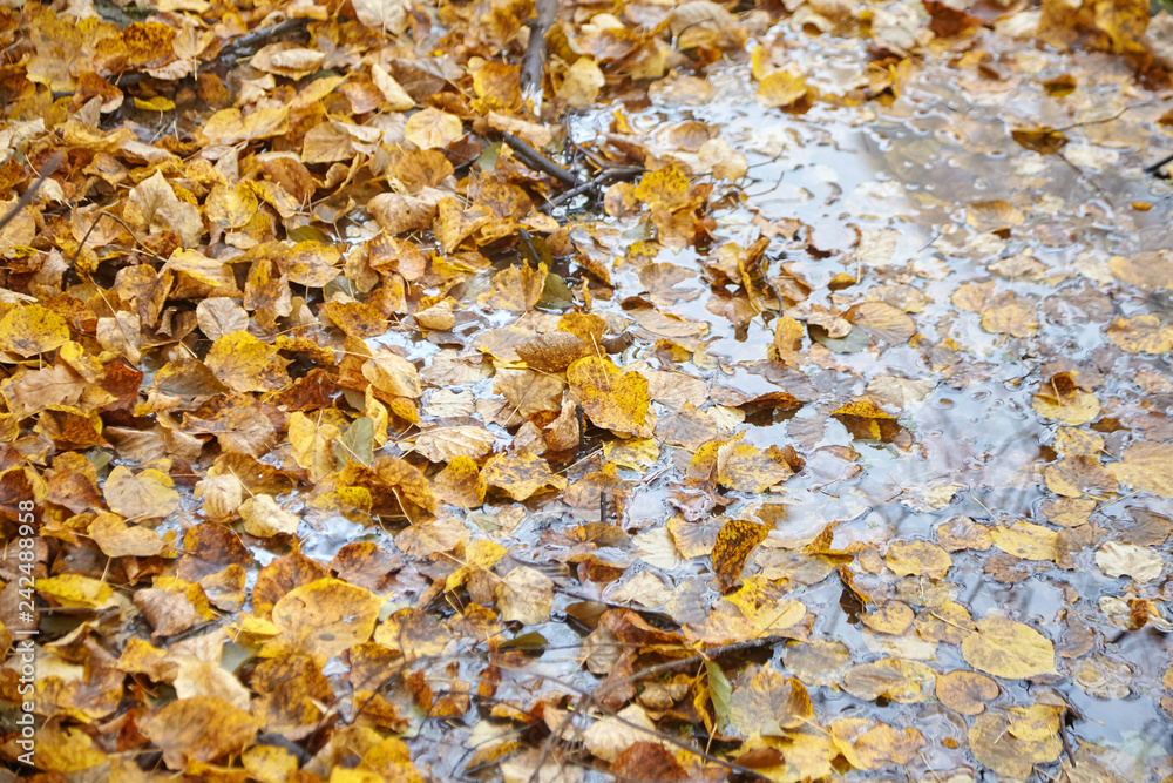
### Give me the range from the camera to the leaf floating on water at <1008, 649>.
63 centimeters

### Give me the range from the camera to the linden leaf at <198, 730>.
53 centimeters

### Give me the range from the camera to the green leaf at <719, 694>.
59 centimeters

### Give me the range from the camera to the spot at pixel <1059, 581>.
67 centimeters

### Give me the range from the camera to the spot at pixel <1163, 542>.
69 centimeters

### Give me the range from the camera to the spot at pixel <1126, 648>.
63 centimeters

